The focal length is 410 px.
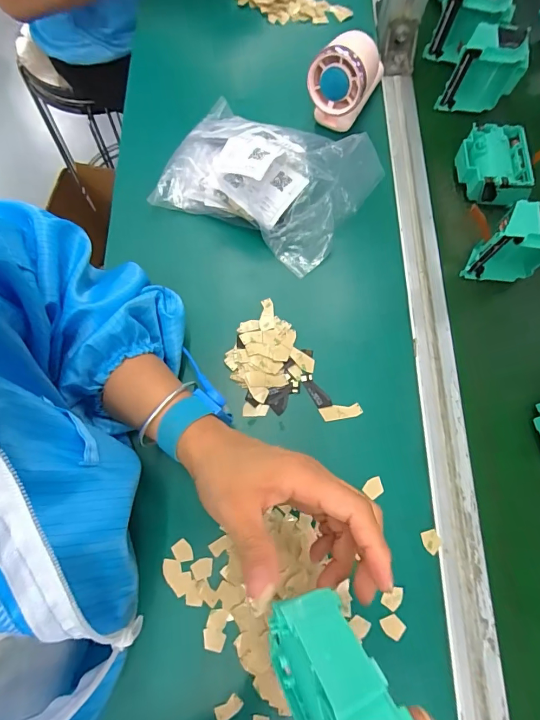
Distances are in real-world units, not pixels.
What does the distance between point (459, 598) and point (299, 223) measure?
348 mm

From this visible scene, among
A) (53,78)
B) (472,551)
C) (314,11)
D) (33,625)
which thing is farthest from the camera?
(53,78)

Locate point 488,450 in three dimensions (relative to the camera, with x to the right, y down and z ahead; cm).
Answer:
(20.1, 8.3, 37.9)

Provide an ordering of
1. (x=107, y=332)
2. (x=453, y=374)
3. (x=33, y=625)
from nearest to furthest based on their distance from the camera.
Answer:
(x=33, y=625)
(x=107, y=332)
(x=453, y=374)

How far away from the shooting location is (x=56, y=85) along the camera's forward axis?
81.8 cm

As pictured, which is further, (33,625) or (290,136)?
(290,136)

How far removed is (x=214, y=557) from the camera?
1.068 ft

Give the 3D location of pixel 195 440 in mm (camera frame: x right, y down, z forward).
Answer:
(-49, 53, 269)

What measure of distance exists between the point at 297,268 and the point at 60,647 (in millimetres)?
343

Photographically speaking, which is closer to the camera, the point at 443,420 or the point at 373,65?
the point at 443,420

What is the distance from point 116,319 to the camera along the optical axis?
0.961 ft

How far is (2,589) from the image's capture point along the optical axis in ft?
0.486

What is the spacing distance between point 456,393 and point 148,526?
11.57 inches

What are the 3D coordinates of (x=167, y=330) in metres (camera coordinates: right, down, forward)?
(-0.086, -0.025, 0.339)

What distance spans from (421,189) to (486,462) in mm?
289

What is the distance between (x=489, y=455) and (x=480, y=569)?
0.323 feet

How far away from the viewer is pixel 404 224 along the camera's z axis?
1.415 feet

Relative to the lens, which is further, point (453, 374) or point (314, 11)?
point (314, 11)

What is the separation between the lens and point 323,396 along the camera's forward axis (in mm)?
366

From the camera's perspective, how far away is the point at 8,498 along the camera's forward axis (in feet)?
0.481

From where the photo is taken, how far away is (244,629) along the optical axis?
1.015ft

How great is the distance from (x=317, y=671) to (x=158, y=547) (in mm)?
198

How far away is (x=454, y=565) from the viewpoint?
0.329 metres
